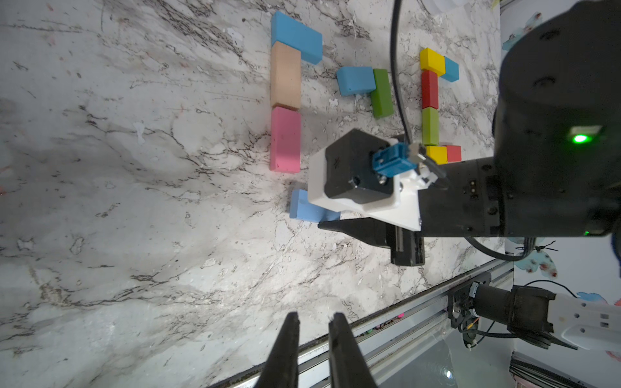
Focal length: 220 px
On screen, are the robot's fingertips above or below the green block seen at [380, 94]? below
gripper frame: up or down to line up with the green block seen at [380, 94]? up
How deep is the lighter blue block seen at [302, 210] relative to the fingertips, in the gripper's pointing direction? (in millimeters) around 129 millimeters
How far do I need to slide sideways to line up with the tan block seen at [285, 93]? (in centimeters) 2.8 centimeters left
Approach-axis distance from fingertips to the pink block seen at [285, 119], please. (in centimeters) around 17.0 centimeters
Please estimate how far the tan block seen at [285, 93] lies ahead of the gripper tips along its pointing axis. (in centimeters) around 18.5 centimeters
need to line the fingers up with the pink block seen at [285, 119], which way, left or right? left
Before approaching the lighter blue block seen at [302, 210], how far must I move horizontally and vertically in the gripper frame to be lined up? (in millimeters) 10 millimeters left / 23 millimeters down
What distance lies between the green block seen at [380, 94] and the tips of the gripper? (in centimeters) around 29.6 centimeters
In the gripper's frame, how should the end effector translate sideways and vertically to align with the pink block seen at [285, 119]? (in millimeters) 28 millimeters left / 55 millimeters up
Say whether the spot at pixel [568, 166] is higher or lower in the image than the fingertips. higher
